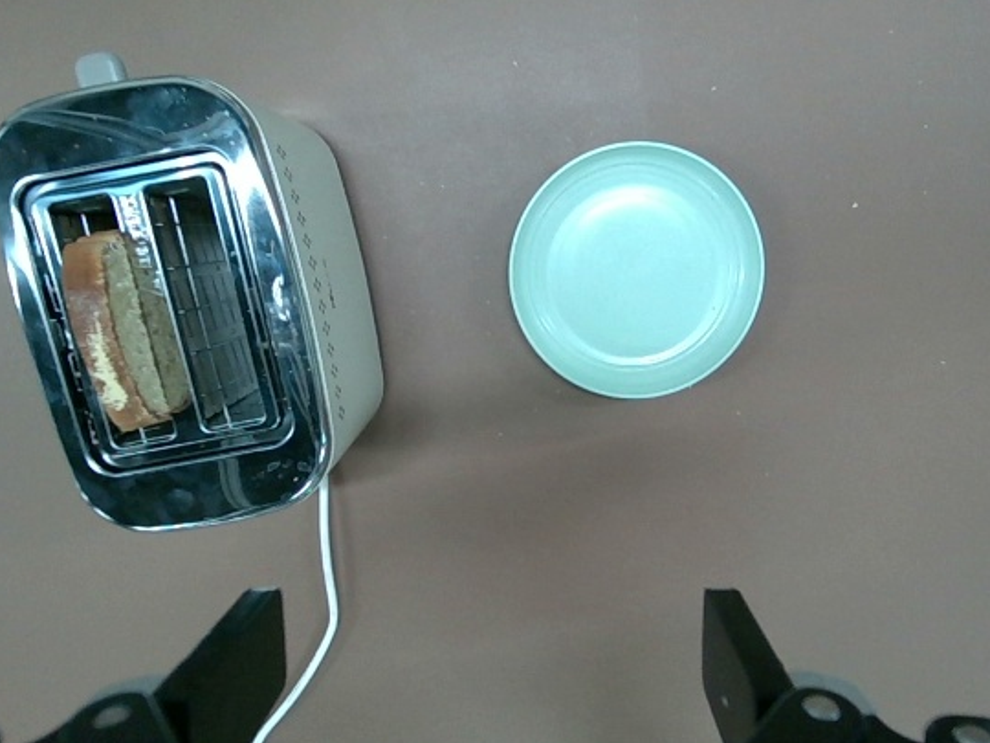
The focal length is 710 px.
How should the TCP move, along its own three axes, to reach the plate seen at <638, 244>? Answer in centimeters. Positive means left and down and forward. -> -8.7, -9.8, 41.0
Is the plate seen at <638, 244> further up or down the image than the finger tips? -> Up
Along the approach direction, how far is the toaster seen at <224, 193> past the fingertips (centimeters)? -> 22.5
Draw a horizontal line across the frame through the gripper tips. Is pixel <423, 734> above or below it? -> Below
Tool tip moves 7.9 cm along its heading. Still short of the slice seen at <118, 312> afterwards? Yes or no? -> Yes
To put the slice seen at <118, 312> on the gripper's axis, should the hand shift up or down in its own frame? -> up
